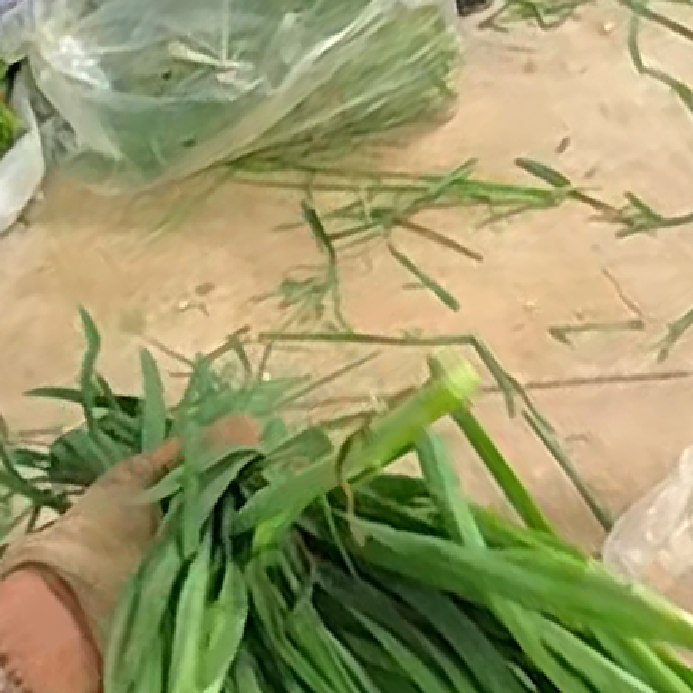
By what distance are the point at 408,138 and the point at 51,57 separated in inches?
17.48

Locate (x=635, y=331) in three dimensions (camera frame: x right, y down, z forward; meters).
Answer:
(0.289, -0.016, 1.214)

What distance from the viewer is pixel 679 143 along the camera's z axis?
148.0 centimetres

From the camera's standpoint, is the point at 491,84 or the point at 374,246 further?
the point at 491,84

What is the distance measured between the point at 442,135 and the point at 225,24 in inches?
12.02

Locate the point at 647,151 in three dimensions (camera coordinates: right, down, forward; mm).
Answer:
(367, -240, 1468)

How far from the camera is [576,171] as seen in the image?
142.6 cm

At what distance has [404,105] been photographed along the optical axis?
1.454 metres

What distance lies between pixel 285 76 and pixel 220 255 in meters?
0.223

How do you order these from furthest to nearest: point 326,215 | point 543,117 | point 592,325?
point 543,117, point 326,215, point 592,325

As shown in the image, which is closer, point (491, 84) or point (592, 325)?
point (592, 325)

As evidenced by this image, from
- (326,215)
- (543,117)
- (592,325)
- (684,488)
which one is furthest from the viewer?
(543,117)

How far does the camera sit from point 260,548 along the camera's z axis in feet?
1.073

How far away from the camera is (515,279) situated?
1282mm

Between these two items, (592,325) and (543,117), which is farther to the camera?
(543,117)

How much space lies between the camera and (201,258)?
1312mm

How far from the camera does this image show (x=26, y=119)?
142.7cm

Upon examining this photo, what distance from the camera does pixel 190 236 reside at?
1.331 meters

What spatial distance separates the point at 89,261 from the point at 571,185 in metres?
0.564

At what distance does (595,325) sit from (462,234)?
0.641 feet

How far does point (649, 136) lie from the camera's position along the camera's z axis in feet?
4.881

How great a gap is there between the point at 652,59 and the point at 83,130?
2.571 feet

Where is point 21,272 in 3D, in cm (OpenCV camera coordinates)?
(-36.7, -8.3, 132.2)
